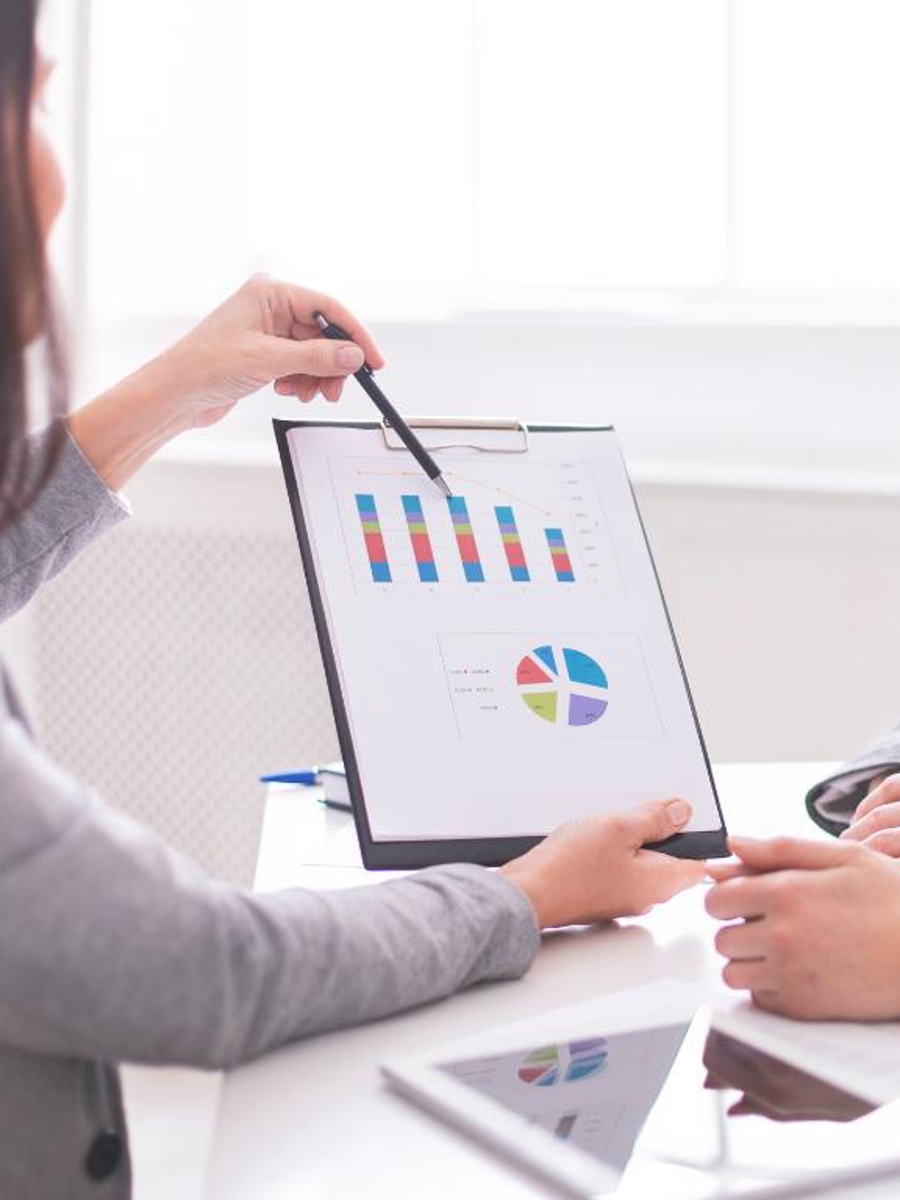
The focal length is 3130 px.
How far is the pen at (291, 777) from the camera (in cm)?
209.0
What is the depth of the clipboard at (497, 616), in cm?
188.1
